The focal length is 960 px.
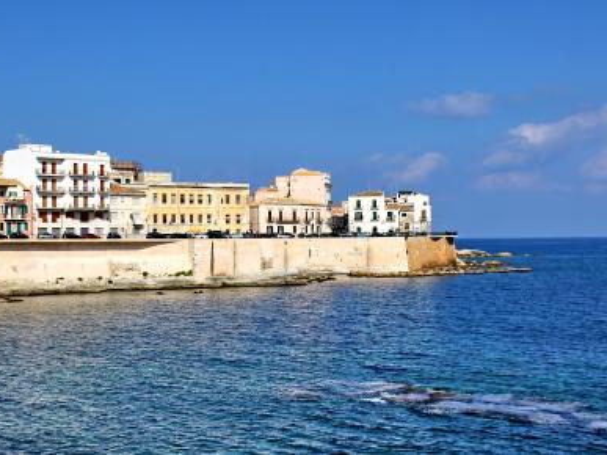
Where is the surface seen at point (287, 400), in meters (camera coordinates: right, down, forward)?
(-0.59, 6.55, 36.09)

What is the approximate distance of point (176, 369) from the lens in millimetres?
42654

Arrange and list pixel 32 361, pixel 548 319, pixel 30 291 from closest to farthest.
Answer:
pixel 32 361 → pixel 548 319 → pixel 30 291

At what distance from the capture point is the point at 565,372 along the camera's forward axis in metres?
42.3

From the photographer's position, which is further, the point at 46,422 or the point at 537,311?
the point at 537,311

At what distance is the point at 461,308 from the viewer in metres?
71.7

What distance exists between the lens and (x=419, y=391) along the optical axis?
3771 centimetres

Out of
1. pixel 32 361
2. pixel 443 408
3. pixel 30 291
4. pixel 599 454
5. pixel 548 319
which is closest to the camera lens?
pixel 599 454

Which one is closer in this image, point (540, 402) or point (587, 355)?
point (540, 402)

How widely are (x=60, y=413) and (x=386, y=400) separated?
39.3 feet

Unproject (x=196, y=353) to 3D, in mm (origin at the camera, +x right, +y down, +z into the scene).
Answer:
(-5278, 6247, 47193)

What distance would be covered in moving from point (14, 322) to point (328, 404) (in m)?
30.7

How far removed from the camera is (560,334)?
185 feet

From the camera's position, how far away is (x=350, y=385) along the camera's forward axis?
39.2 meters

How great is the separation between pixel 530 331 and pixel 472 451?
1169 inches

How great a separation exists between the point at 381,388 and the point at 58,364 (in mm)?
15414

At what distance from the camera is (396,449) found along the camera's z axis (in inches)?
1157

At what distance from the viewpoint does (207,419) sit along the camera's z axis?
33320 mm

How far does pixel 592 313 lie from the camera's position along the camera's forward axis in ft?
232

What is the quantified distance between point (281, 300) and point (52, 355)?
31963mm

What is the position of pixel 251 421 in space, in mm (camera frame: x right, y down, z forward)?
(-1790, 6695, 33004)

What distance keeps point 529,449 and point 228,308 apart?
4218 centimetres

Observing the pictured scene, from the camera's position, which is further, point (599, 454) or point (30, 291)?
point (30, 291)
